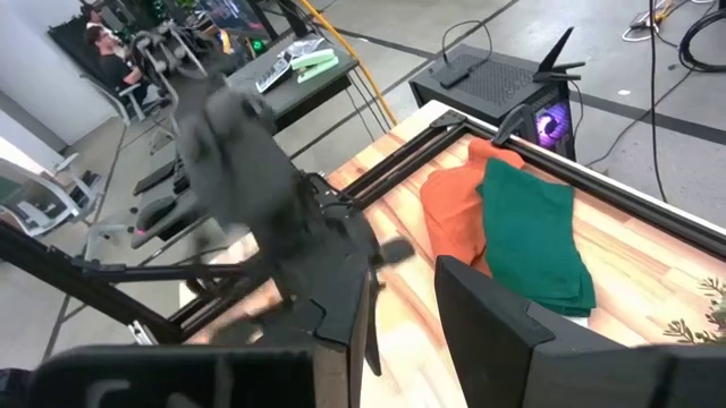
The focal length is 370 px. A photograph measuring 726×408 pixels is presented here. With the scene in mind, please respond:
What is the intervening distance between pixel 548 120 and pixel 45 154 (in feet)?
16.636

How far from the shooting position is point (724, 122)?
58.64 inches

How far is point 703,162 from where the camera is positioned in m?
1.410

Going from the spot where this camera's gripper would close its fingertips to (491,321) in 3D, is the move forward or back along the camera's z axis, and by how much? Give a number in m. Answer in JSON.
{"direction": "back", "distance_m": 0.038}

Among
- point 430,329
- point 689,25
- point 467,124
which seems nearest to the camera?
point 430,329

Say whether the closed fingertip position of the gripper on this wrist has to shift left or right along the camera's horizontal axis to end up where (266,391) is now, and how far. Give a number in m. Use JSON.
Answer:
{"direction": "left", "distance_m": 0.020}

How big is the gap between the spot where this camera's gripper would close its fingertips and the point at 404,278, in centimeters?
50.0

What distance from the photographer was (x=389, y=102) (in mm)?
2927

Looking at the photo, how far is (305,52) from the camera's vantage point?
39.42 inches

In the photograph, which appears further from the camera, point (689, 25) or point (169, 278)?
point (689, 25)

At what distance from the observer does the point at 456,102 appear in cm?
119.9

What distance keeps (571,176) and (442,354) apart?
13.42 inches

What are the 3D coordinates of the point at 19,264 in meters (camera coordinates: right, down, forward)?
(-0.486, 0.081, 0.521)

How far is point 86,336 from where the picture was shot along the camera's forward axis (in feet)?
7.635

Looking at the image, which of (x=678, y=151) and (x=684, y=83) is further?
(x=684, y=83)

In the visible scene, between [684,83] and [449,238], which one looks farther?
[684,83]

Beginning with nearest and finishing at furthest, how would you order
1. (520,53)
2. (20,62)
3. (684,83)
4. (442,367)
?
(442,367), (684,83), (520,53), (20,62)

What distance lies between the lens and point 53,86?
455.4 cm

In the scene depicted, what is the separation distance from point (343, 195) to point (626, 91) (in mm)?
1851

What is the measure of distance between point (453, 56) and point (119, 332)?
2.385 metres

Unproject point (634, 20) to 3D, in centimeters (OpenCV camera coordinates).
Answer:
(167.0, -113.8, 222.1)

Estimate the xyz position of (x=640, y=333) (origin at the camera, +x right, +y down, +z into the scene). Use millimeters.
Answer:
(312, 141, 406)

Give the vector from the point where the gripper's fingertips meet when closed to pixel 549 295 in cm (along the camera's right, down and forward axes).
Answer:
(21.5, 8.6, 32.8)

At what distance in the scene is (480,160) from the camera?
65.9 centimetres

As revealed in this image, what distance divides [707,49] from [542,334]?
2523 mm

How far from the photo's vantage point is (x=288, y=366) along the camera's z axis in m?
0.036

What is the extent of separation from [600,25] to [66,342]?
4.023 meters
